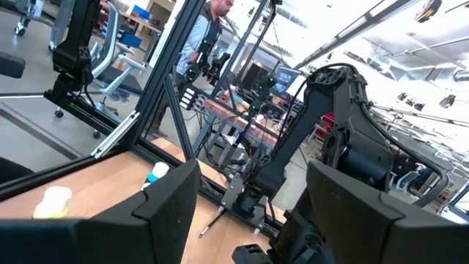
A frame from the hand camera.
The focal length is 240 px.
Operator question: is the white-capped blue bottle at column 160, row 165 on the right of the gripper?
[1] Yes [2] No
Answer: [2]
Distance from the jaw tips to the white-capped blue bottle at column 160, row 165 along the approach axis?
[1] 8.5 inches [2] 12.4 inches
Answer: [2]
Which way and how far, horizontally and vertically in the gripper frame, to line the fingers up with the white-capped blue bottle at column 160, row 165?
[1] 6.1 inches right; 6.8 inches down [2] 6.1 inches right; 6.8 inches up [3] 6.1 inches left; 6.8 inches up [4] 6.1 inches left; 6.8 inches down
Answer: [4]
